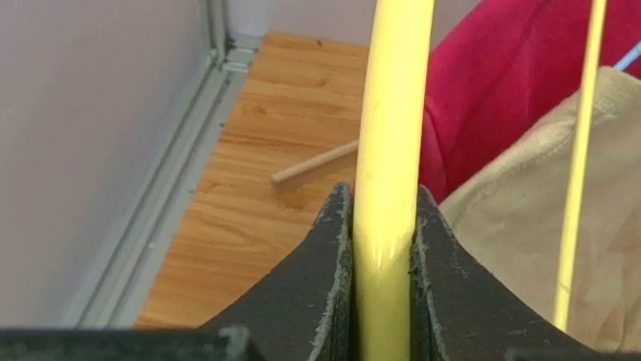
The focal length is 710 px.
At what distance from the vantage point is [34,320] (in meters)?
0.657

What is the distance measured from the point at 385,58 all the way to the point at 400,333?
54 millimetres

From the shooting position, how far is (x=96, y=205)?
2.398ft

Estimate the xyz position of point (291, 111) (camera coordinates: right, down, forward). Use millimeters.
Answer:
(-33, -84, 855)

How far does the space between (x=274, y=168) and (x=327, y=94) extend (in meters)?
0.135

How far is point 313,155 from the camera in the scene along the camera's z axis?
81.0 cm

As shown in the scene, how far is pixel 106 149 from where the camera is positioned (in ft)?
2.395

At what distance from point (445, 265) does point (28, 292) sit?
60.5 cm

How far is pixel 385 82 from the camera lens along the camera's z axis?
11.8 cm

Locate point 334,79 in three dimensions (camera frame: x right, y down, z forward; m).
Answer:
(0.019, -0.130, 0.894)

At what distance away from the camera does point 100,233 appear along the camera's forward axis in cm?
74.8

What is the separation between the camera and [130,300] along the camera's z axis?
70.8 cm

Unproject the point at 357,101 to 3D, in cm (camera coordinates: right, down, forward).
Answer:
(4.7, -9.8, 86.7)

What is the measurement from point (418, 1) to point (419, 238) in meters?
0.040

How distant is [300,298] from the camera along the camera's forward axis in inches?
3.56

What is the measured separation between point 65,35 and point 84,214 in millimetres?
182

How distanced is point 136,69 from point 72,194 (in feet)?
0.518

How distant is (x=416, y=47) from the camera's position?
4.64 inches
